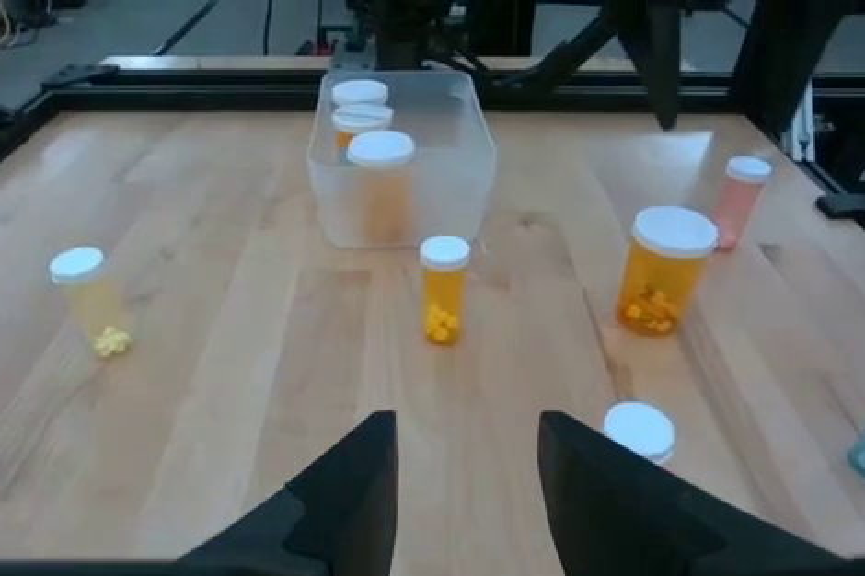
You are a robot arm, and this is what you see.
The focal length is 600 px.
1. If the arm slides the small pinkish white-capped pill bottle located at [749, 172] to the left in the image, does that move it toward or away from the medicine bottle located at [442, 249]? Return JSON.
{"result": "toward"}
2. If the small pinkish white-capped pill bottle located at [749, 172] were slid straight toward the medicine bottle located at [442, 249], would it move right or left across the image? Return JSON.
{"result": "left"}
